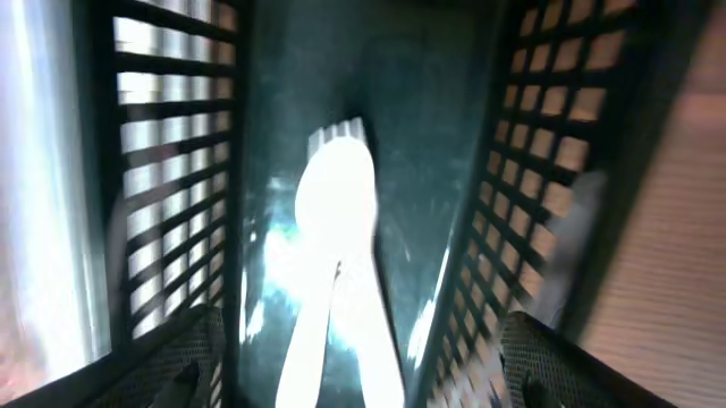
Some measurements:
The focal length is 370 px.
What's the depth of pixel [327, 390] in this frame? Approximately 19.4 centimetres
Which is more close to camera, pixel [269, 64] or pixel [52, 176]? Pixel [269, 64]
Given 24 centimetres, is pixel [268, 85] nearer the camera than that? Yes
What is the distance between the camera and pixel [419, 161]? Approximately 16.1 centimetres
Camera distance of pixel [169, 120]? Approximately 10.8 centimetres
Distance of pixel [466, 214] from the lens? Approximately 16.0 centimetres
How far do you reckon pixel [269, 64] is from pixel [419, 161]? Approximately 7.5 centimetres
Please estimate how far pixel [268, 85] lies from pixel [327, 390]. Approximately 15.6 centimetres
